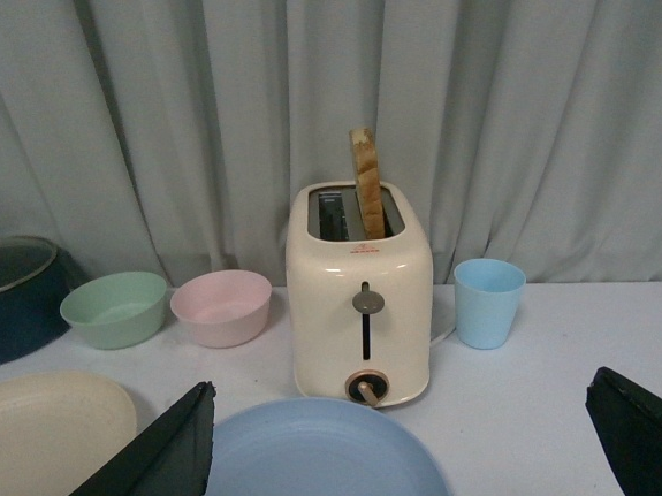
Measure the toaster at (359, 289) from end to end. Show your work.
Actual size ≈ 18.5 cm
Edge pixels: (359, 212), (359, 402)
Size in the image = 402 - 212 = 190 px
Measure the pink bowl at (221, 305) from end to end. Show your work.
Actual size ≈ 11.2 cm
Edge pixels: (172, 308), (268, 308)
Size in the image = 268 - 172 = 96 px
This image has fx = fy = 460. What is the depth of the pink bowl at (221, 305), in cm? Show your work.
Distance = focal length × actual size / size in the image = 460 × 11.2 / 96 = 53.7 cm
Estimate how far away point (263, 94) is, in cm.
47.8
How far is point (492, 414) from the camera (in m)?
0.438
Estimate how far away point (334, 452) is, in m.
0.390
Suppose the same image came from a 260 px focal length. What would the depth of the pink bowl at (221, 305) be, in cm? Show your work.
Distance = focal length × actual size / size in the image = 260 × 11.2 / 96 = 30.3 cm
